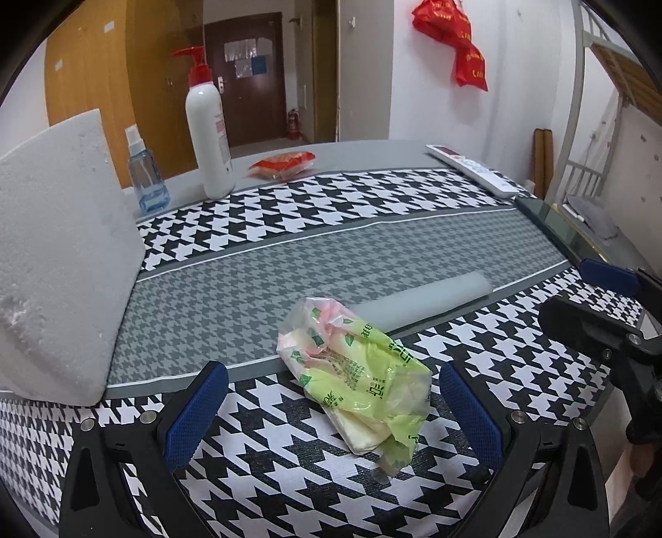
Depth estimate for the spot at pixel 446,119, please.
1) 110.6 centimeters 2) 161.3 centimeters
1
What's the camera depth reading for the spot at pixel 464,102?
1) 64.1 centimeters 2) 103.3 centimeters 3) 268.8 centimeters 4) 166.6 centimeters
2
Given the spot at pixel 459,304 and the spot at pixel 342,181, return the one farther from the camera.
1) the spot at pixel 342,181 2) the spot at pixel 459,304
1
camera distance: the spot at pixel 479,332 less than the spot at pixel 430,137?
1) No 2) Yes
2
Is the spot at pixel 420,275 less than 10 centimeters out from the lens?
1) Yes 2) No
2
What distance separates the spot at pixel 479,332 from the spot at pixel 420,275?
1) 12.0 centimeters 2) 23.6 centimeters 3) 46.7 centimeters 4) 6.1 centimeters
4
